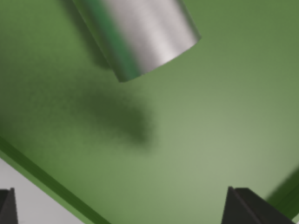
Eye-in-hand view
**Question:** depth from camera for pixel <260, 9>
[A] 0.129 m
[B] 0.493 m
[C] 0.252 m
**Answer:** A

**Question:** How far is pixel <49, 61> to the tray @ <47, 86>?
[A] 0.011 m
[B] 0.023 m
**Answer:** A

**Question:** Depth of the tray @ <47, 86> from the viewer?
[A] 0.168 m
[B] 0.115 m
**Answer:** B

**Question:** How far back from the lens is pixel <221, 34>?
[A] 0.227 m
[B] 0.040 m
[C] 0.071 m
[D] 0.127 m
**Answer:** D

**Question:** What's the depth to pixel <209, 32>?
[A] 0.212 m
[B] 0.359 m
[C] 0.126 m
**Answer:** C

